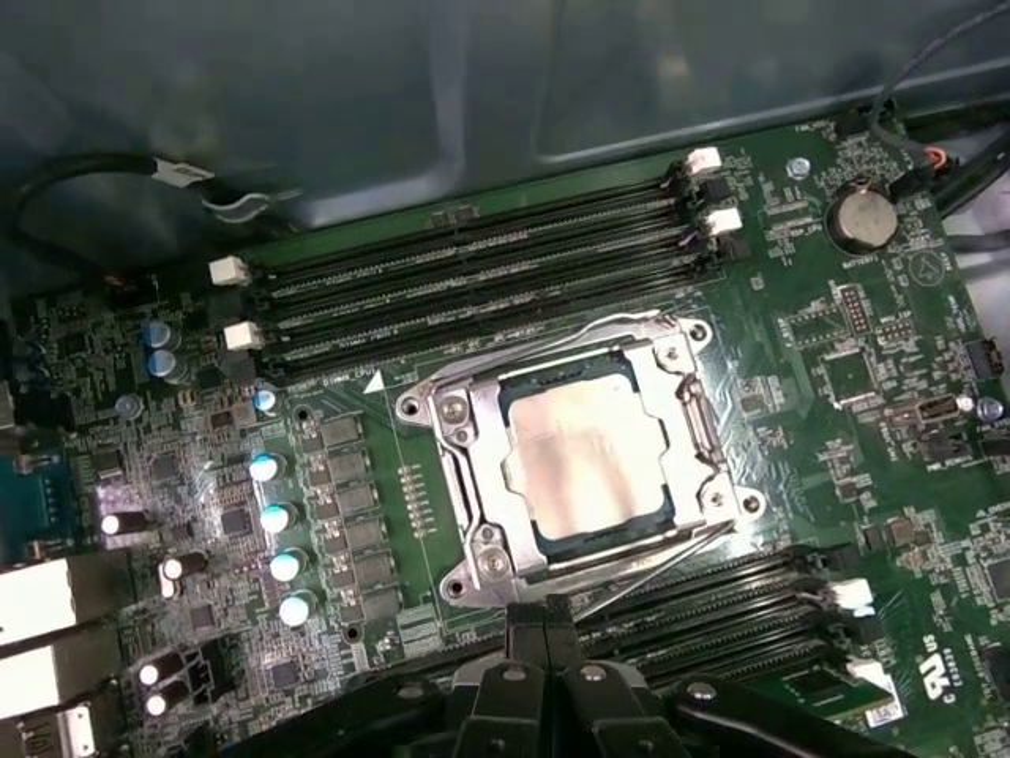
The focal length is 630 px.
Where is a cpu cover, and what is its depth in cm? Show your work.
Pixel: (475, 458)
Opposite edges: (451, 496), (711, 419)
Apparent span = sqrt((711 - 451)^2 + (496 - 419)^2) = 271 px
Real span ≈ 8.2 cm
Depth = focal length * real span / apparent span = 630 * 8.2 / 271 = 19.1 cm
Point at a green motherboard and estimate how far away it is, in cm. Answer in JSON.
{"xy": [884, 428], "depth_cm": 20.0}
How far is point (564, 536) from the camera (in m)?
0.182
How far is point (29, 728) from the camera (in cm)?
15.8
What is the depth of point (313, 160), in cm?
17.0
